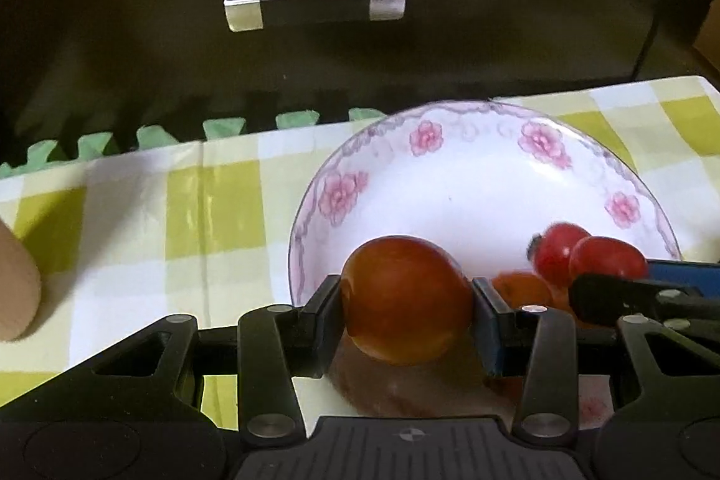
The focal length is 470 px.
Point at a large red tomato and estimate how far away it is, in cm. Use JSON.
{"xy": [407, 297], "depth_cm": 12.4}
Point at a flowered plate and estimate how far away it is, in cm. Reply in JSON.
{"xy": [473, 179], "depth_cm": 24.8}
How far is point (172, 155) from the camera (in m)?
0.249
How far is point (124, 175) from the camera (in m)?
0.238
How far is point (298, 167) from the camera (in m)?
0.253
